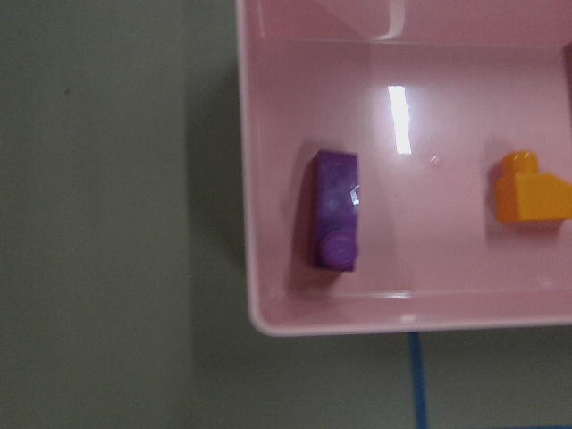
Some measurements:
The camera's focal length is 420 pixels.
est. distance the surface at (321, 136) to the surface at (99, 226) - 192 mm
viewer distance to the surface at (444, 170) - 350 mm
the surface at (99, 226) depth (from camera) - 326 mm
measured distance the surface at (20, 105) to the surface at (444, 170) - 351 mm
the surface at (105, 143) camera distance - 333 mm
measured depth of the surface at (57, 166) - 329 mm
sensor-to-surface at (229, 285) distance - 328 mm
